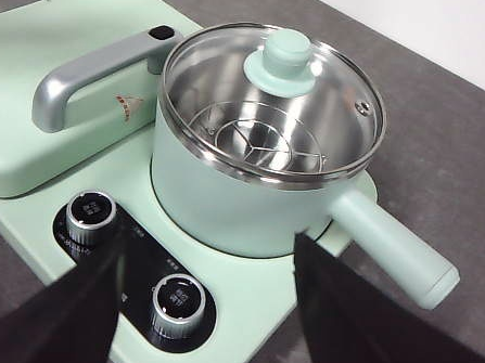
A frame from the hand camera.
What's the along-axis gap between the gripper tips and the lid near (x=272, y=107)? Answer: 220mm
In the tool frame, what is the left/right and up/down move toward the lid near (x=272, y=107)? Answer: 44mm right and 34mm down
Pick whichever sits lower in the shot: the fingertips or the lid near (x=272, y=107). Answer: the fingertips
